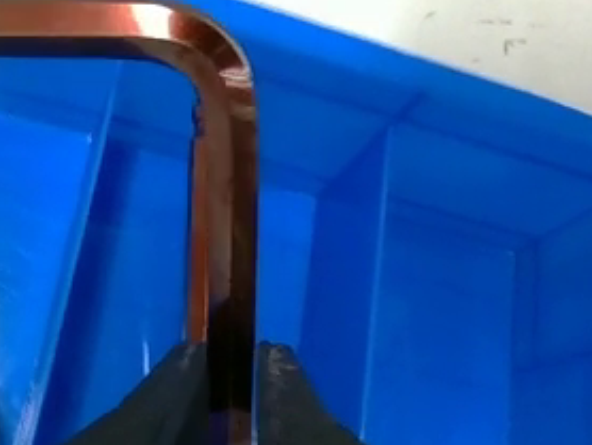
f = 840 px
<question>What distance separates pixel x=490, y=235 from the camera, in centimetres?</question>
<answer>31.3 centimetres</answer>
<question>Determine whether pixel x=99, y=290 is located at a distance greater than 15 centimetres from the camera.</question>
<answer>yes</answer>
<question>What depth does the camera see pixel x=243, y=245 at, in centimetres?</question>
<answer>12.9 centimetres</answer>
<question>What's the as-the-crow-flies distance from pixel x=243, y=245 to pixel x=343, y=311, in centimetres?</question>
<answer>12.5 centimetres</answer>
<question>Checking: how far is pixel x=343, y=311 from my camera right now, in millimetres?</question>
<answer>250 millimetres</answer>
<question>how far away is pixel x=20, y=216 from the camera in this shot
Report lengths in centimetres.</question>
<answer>26.4 centimetres</answer>
